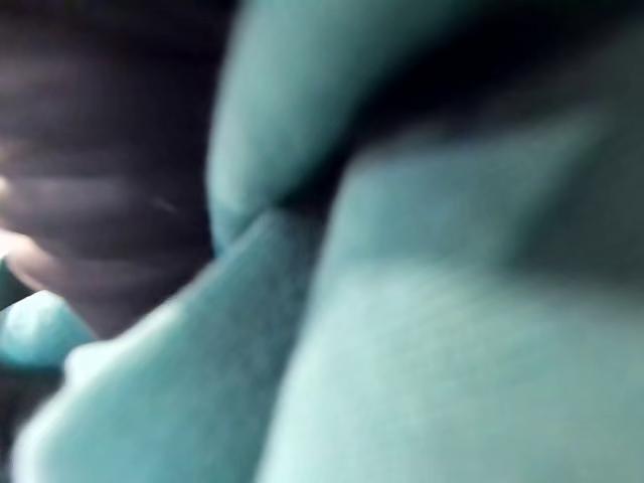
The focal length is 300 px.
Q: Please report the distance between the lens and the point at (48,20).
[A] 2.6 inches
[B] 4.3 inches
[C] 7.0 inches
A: [A]
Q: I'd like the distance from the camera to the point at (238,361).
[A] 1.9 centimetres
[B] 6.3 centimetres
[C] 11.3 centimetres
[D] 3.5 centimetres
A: [B]
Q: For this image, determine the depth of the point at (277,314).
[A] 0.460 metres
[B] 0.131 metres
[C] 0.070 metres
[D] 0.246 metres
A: [C]
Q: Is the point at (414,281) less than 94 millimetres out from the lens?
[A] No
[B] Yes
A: [B]
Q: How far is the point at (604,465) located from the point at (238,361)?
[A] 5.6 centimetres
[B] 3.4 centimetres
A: [A]
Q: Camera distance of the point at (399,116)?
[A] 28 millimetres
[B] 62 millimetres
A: [B]
